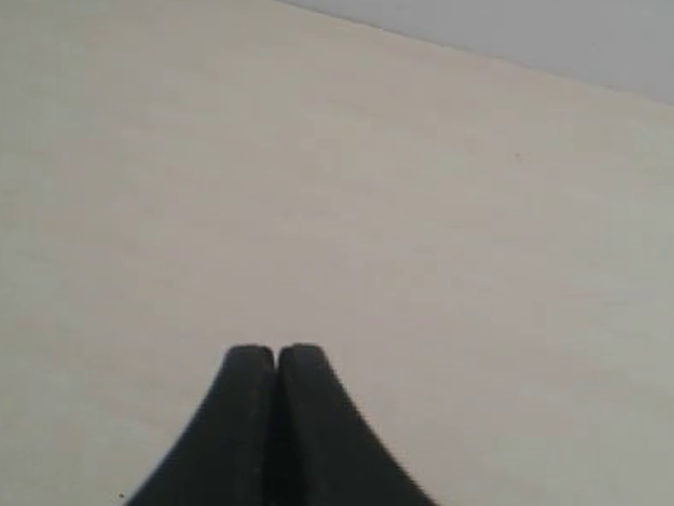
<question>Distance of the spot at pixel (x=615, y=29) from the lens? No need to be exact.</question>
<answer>64 cm</answer>
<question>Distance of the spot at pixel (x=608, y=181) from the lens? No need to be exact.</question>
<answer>55 cm</answer>
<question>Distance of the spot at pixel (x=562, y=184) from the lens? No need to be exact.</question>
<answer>54 cm</answer>
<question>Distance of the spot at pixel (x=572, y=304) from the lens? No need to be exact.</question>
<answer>45 cm</answer>
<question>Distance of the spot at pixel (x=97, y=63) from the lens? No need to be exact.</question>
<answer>53 cm</answer>
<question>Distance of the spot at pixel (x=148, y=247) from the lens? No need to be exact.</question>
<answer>41 cm</answer>
